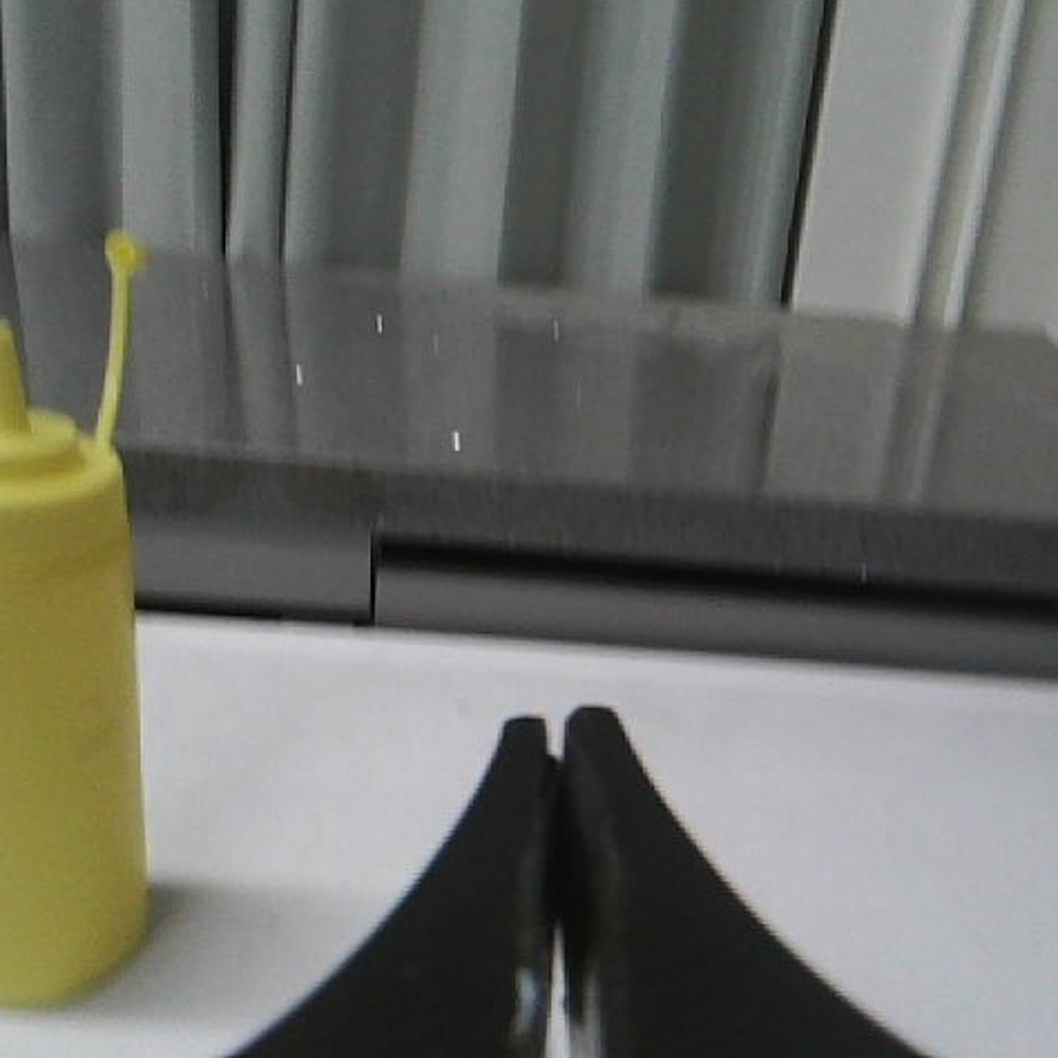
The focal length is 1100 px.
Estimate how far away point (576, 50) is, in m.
1.133
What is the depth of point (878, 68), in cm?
108.3
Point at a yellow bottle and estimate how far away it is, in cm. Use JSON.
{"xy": [12, 512], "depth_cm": 30.3}
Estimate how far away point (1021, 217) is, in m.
1.126
